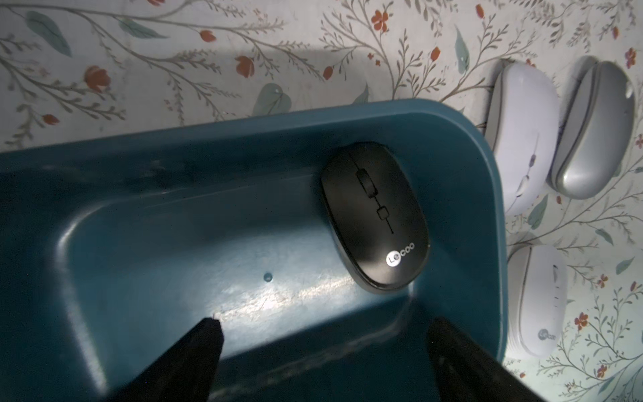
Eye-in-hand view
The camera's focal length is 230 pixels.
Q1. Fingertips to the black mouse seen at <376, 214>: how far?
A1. Roughly 6.8 cm.

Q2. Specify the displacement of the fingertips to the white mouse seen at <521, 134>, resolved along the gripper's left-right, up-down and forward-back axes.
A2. Right 14.3 cm, up 5.5 cm and forward 10.0 cm.

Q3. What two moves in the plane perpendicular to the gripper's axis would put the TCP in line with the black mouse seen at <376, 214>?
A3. Right 3.4 cm and up 2.0 cm.

